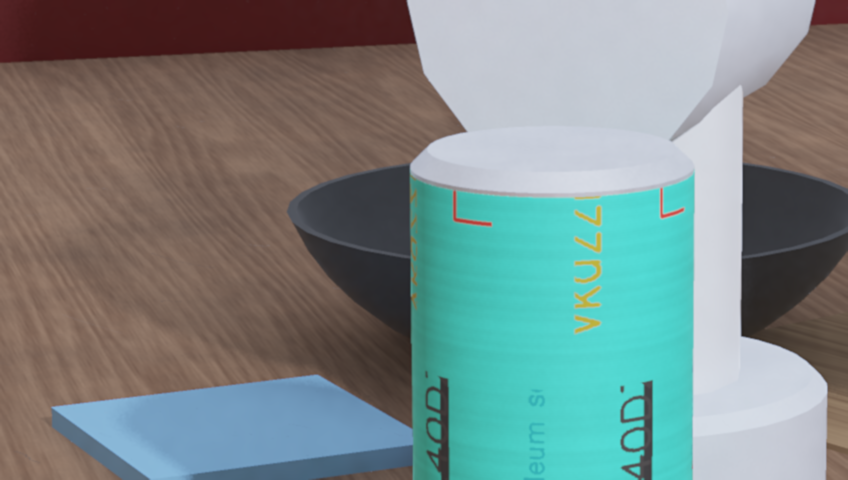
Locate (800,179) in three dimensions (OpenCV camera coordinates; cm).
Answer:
(12.6, -2.0, 113.2)

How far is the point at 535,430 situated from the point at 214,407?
0.259 meters

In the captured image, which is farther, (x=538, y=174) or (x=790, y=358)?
(x=790, y=358)

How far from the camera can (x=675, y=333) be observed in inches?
30.42

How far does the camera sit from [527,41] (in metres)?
0.870

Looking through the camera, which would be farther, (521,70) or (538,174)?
(521,70)

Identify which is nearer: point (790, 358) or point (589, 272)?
point (589, 272)

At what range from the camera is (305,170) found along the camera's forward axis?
1402 mm

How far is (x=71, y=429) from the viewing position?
0.992 m

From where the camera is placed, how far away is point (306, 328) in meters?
1.129

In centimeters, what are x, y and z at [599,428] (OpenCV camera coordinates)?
(4.0, 4.3, 76.4)

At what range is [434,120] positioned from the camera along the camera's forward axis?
151.5cm

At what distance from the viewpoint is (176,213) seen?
4.324ft

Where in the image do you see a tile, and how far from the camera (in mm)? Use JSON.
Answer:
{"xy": [239, 433], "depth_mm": 977}

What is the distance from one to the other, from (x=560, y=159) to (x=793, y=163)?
650 millimetres

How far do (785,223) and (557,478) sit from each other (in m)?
0.379

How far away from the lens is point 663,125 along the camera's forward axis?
2.824 feet

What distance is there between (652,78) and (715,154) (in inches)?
1.68
